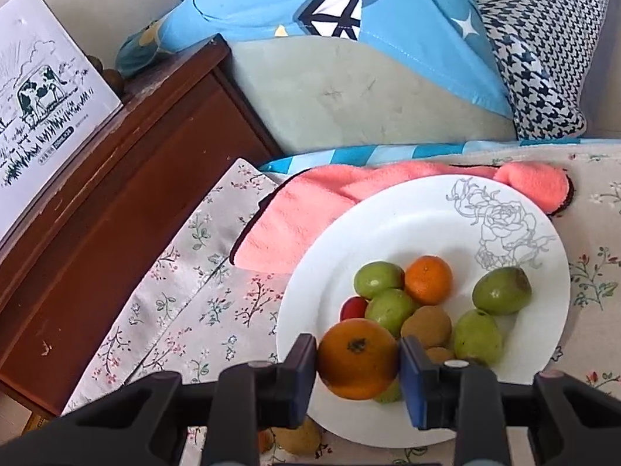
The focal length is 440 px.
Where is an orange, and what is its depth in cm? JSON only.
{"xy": [427, 281], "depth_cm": 26.5}
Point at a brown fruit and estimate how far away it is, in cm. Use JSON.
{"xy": [430, 325], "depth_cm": 24.5}
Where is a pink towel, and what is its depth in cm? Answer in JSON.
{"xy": [313, 199], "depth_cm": 38.8}
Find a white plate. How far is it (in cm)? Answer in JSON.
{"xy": [476, 222], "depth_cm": 29.8}
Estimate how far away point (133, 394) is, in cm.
7.7
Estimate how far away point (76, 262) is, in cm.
38.3
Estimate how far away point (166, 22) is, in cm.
50.6
